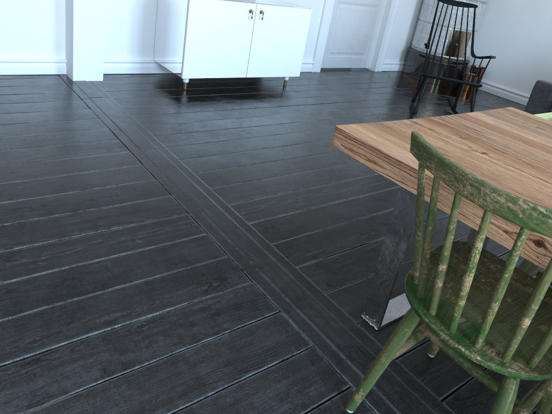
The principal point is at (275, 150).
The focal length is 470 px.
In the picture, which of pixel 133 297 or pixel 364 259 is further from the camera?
pixel 364 259

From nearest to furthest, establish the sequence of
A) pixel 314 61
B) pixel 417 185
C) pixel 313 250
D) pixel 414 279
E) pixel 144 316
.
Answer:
pixel 417 185, pixel 414 279, pixel 144 316, pixel 313 250, pixel 314 61

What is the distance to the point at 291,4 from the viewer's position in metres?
7.98

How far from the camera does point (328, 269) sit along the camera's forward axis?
1.92m

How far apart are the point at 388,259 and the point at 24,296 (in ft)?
3.87

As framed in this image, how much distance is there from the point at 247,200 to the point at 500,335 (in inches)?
56.9

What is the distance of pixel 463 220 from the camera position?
106 cm

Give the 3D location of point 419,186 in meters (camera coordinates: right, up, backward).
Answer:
(0.32, -0.08, -1.06)

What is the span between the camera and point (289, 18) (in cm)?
408

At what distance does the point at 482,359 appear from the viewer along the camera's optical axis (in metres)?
0.98

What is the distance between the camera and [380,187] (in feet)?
9.00

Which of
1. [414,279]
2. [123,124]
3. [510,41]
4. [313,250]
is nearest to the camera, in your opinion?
[414,279]

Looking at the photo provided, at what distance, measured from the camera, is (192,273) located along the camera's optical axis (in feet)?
5.76

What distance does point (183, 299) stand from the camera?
5.32 feet

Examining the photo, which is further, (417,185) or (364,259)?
(364,259)

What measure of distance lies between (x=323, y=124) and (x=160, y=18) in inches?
63.2

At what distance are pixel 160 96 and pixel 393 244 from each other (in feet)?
8.22

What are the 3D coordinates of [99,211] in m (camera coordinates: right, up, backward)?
(-0.76, -0.26, -2.03)

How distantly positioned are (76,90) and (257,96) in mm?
1414

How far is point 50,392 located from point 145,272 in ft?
1.75

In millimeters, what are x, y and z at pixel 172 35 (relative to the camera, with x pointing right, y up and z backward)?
(-820, 910, -3752)

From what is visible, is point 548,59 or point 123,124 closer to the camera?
point 123,124

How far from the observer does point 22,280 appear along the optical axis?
1.58 meters
